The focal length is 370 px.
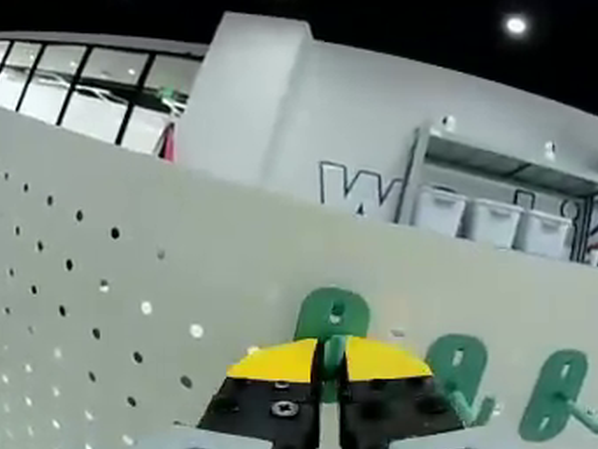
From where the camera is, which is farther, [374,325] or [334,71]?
[334,71]

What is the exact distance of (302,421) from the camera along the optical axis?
7.1 cm

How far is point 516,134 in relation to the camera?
7.741 ft

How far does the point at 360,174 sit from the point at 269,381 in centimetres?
251.1

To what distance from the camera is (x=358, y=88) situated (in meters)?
2.575

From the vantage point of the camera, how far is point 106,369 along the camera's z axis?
0.155m

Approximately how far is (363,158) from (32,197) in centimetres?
247.9

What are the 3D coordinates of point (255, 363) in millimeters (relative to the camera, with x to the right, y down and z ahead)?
(-12, 38, 96)

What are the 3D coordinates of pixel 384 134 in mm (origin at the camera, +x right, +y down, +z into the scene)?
(608, -634, 2519)

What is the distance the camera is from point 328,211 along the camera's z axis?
139 millimetres

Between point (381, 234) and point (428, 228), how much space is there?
6.290ft

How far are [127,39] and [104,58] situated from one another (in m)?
0.353

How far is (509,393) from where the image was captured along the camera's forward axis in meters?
0.123

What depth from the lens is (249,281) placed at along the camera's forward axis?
14.4 cm

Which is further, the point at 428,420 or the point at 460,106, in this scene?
the point at 460,106

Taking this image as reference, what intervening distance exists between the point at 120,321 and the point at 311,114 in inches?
102.71

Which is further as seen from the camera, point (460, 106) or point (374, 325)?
point (460, 106)

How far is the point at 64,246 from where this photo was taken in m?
0.162

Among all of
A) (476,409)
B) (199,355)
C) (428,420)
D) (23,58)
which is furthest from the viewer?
(23,58)

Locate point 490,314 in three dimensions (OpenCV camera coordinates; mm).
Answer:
(72, 37, 127)

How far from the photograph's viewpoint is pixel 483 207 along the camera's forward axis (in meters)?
1.860

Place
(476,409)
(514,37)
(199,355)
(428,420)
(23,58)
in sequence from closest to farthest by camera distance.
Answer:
1. (428,420)
2. (476,409)
3. (199,355)
4. (514,37)
5. (23,58)

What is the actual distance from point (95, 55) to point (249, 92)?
8.561 ft
